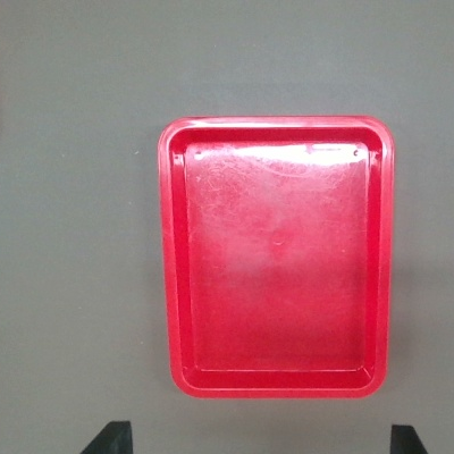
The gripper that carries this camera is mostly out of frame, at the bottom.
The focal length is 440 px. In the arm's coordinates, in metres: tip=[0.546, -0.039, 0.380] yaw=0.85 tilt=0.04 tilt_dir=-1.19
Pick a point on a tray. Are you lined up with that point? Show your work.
Tray: pixel (275, 257)
Going straight down, the gripper lands at: (288, 274)
Offset right in the picture ≈ -0.016 m
Offset up in the picture ≈ 0.022 m
Picture right, in the arm's axes = (cos(yaw), sin(yaw)) = (cos(0.85), sin(0.85)) = (0.660, 0.751)
Picture up, in the arm's axes = (-sin(yaw), cos(yaw)) = (-0.751, 0.660)
Move = offset right × picture right + offset up × picture up = -0.016 × (0.660, 0.751) + 0.022 × (-0.751, 0.660) = (-0.027, 0.003) m
Target = tip + move = (0.546, -0.039) + (-0.027, 0.003) = (0.519, -0.036) m
Length of the move = √((-0.027)² + 0.003²) = 0.027 m
Lined up (within 0.02 m)? 0.027 ≥ 0.02, so no
